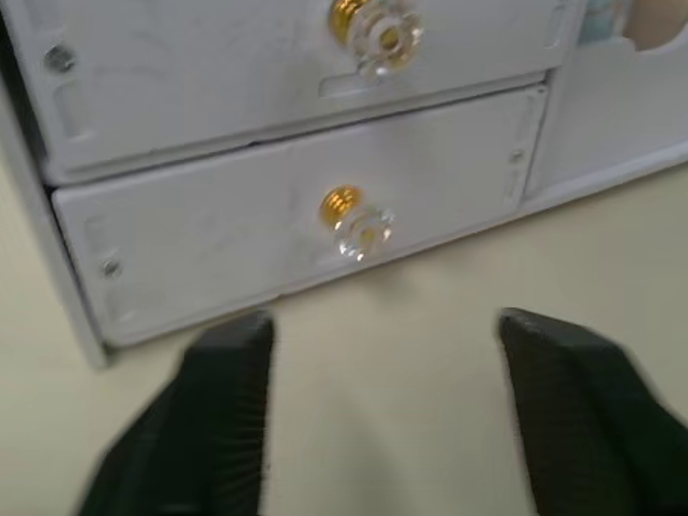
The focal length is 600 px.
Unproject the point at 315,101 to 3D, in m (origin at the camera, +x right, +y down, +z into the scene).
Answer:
(-0.007, -0.040, 0.154)

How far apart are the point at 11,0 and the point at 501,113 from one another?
0.14 metres

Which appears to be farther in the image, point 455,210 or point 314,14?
point 455,210

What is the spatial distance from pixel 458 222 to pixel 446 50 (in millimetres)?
63

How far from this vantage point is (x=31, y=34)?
115mm

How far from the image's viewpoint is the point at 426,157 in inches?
7.26

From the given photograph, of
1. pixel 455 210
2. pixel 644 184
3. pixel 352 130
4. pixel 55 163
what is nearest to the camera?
pixel 55 163

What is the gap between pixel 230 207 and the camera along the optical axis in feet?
0.53

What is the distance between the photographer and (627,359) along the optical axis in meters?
0.07

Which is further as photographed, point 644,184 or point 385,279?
point 644,184

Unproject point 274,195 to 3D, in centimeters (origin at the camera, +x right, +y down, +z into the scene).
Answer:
(-1.9, -1.7, 16.5)

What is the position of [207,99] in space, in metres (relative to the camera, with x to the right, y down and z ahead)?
(-0.031, -0.037, 0.140)

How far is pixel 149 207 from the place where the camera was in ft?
0.48

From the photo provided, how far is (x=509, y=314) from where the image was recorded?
9.6 centimetres

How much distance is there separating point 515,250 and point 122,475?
0.579 feet

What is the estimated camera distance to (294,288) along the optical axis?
18.8 cm

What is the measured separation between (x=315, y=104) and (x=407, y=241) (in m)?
0.07

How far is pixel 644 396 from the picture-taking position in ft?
0.22

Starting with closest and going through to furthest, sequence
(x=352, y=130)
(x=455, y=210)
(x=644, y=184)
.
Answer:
(x=352, y=130) → (x=455, y=210) → (x=644, y=184)

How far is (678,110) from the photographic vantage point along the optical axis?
24.8 cm

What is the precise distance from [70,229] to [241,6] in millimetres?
65

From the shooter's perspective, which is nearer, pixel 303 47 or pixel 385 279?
pixel 303 47

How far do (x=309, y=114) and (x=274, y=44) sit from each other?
0.068ft
